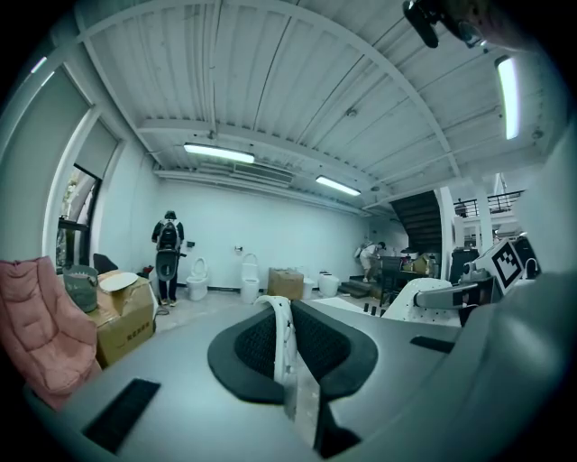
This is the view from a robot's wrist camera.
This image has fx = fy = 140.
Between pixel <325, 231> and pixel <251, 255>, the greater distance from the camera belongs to pixel <325, 231>.
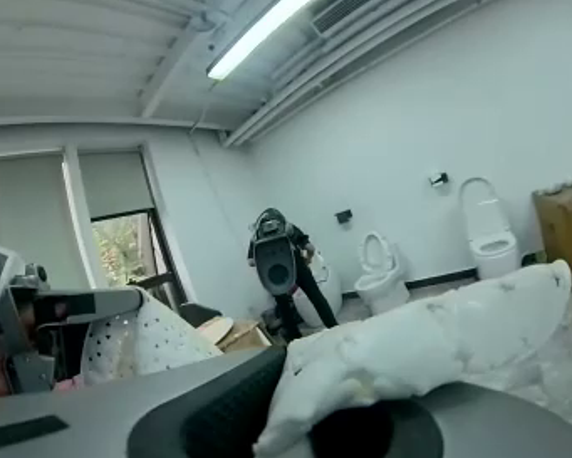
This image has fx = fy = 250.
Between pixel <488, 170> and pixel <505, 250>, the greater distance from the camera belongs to pixel <488, 170>.
